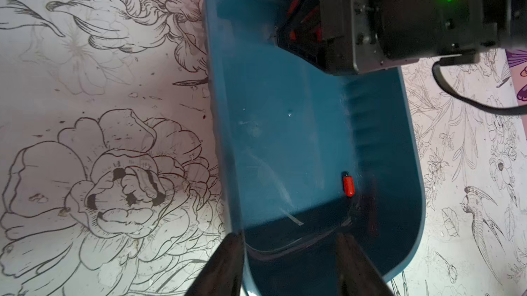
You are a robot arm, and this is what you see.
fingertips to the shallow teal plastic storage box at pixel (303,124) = 123 mm
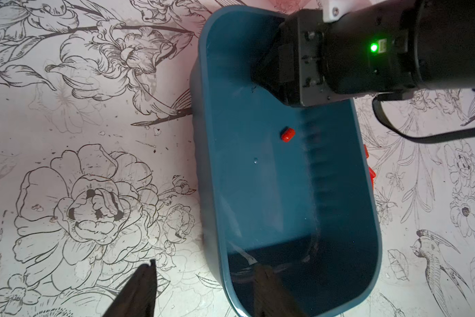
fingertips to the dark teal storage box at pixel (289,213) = 182 mm
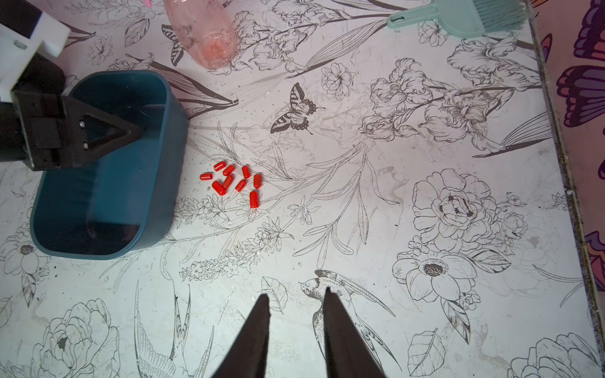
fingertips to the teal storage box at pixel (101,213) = 394 mm
